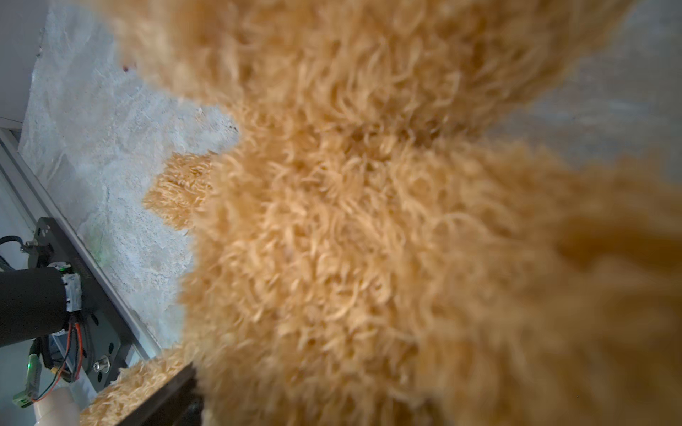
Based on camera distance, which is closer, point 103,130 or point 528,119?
point 528,119

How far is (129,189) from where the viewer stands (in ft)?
0.76

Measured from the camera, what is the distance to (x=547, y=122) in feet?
0.34

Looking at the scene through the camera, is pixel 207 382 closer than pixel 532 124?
Yes

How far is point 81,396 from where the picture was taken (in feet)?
0.84

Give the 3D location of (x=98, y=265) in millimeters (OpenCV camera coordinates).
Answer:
(-243, 35, 254)

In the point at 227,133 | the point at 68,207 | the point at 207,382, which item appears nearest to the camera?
the point at 207,382

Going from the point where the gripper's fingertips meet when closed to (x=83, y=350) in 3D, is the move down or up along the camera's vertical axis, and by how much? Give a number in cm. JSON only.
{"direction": "down", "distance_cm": 6.0}

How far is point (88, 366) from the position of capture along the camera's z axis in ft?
0.77

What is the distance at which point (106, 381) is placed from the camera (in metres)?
0.22

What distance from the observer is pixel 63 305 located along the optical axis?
0.762ft

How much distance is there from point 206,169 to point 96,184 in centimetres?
17.0

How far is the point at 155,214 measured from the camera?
0.21 m

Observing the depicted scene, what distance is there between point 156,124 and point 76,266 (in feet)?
0.57

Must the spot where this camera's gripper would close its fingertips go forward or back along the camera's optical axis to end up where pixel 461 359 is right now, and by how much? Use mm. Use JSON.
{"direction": "back", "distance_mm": 43}

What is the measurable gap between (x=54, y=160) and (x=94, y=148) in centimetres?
9.6

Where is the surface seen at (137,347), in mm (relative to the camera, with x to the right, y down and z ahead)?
(-178, 102, 224)

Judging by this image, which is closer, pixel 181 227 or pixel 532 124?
pixel 532 124

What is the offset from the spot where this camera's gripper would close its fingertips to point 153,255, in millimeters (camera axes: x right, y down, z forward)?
(-156, -29, 122)

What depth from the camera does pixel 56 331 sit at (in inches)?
9.13

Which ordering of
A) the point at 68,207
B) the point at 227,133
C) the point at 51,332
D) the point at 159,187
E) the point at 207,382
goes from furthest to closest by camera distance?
the point at 68,207
the point at 51,332
the point at 159,187
the point at 227,133
the point at 207,382

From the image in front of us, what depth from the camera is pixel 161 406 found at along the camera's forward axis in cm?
6.6

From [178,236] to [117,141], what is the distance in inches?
4.99

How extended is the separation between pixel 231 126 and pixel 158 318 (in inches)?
6.69

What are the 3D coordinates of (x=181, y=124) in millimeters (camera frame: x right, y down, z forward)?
(-122, -82, 200)

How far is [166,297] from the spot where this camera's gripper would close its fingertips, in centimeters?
18.2

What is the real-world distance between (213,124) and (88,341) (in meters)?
0.23
